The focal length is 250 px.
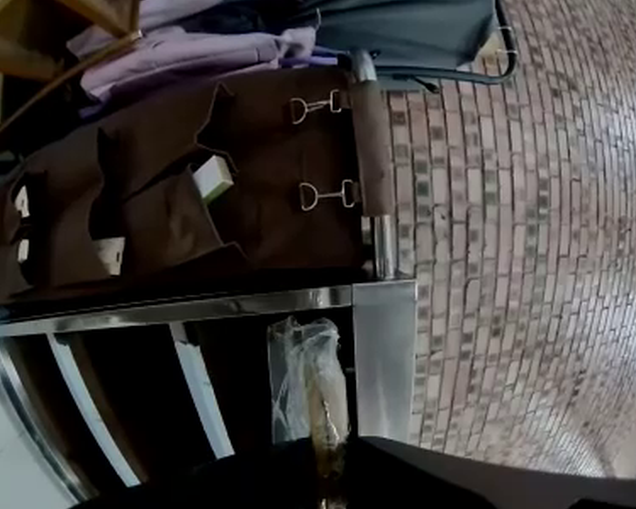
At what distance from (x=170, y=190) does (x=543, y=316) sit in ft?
3.794

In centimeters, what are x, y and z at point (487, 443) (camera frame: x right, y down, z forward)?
(79.6, 84.4, 83.3)

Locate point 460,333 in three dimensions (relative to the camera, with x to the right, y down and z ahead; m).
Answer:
(0.492, 0.257, 0.775)

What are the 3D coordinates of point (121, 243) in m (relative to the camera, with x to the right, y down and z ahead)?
(-0.235, -0.022, 0.273)

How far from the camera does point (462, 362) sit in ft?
2.587

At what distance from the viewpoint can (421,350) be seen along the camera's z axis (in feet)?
2.587

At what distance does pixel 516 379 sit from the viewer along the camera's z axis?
787mm

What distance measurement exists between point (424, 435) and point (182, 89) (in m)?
1.250

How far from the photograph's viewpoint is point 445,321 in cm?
77.3

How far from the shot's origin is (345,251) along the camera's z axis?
0.918 ft

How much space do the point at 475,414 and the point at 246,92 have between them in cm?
123.6

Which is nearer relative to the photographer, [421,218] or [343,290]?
[343,290]

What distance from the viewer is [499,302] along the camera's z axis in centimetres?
75.6

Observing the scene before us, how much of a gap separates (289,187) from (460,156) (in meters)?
0.665

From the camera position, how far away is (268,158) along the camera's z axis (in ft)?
0.919

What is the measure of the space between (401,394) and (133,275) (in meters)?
0.380

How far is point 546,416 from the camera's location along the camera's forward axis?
2.635ft

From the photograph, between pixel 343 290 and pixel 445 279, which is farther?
pixel 445 279

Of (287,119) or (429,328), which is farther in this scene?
(429,328)

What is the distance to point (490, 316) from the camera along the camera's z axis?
762 mm

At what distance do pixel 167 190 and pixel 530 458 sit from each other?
6.001 feet
